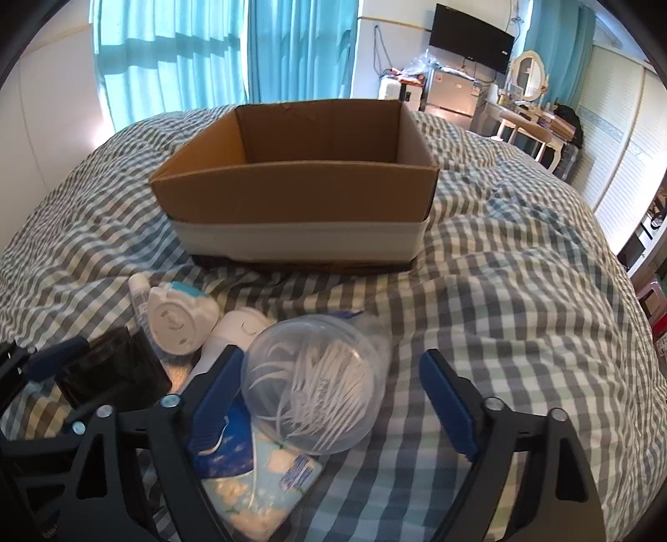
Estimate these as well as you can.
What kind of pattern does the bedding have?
The bedding has a dark-and-white checked pattern.
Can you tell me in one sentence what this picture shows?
A gripper's jaws reach over a bed with checked bedding, where an open box sits behind a clear plastic container and other small items, with curtains, a TV and a vanity mirror in the background.
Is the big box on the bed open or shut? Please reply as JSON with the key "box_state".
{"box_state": "open"}
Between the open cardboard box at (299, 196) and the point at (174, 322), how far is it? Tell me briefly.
About 0.119 m apart.
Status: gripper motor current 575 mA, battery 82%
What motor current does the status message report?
575 mA
